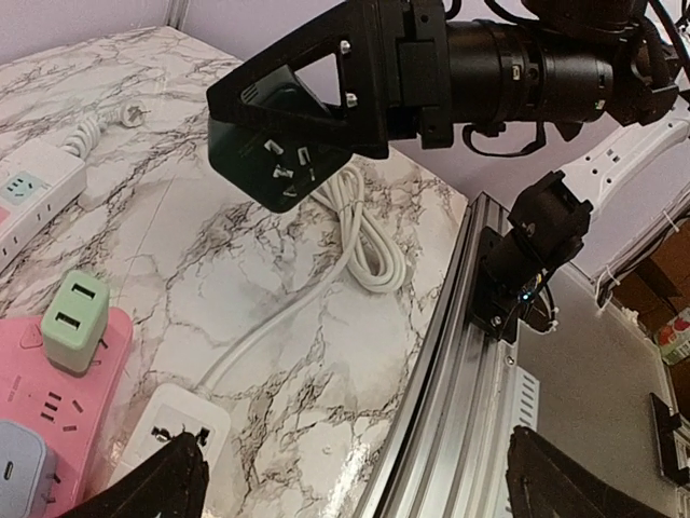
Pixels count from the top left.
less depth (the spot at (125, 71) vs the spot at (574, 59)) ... The spot at (574, 59)
